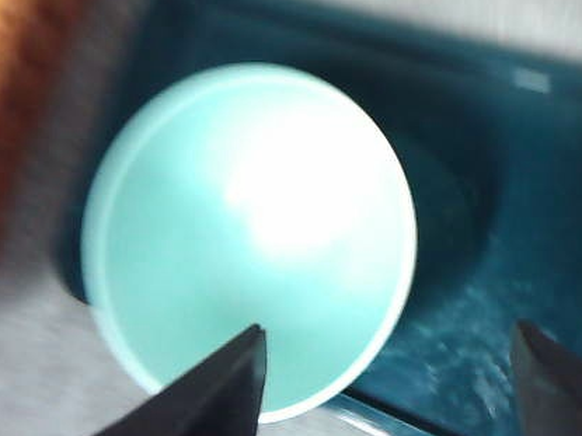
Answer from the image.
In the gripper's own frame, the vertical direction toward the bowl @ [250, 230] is down.
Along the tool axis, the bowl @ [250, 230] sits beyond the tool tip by 14.3 centimeters.
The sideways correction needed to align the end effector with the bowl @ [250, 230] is 5.9 centimeters left.
